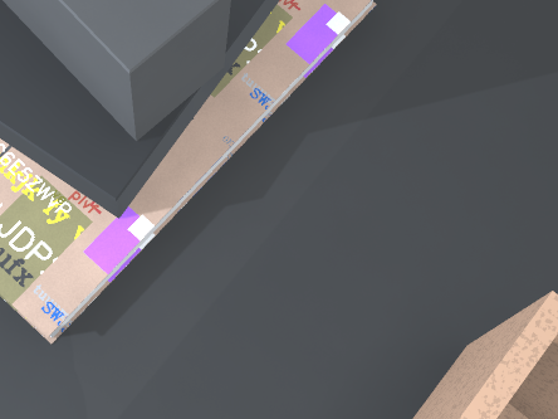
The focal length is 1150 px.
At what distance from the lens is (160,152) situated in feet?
1.606

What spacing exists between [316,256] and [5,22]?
17.0 centimetres

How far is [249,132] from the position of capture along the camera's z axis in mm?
528

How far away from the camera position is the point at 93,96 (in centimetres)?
47.7

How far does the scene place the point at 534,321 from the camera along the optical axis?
1.287 feet

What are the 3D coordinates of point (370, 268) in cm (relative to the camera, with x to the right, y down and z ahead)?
(4.1, 2.6, 51.6)

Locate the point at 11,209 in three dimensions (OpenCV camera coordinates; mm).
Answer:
(-115, 0, 492)

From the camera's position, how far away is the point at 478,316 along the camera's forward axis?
515 mm

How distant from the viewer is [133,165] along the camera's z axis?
0.472 metres

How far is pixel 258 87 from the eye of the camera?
0.517 m

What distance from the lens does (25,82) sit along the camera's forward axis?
18.80 inches

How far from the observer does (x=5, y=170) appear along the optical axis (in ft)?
1.627

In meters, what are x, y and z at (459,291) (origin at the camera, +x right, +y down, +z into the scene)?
(0.080, 0.036, 0.517)
